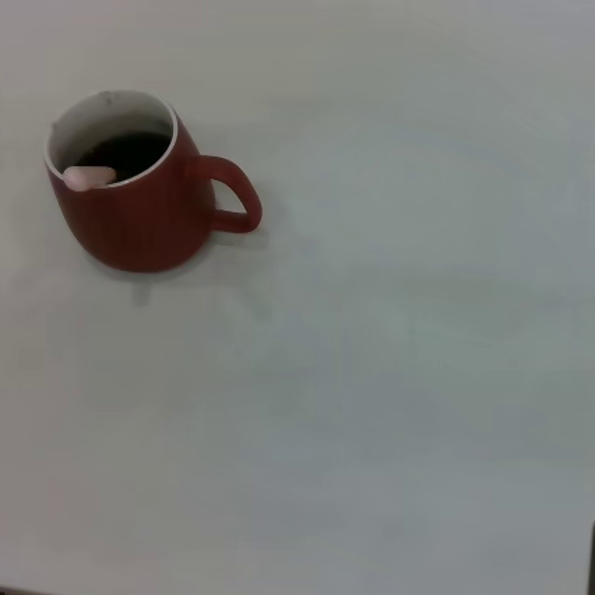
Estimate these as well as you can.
Input: Can you tell how far the pink spoon is from the camera in cm?
Output: approximately 51.8 centimetres
Input: Can you tell how far the red cup is from the camera in cm?
Output: approximately 51.4 centimetres
Input: Check whether the width of the red cup is under 5 centimetres. (yes/no)
Output: no
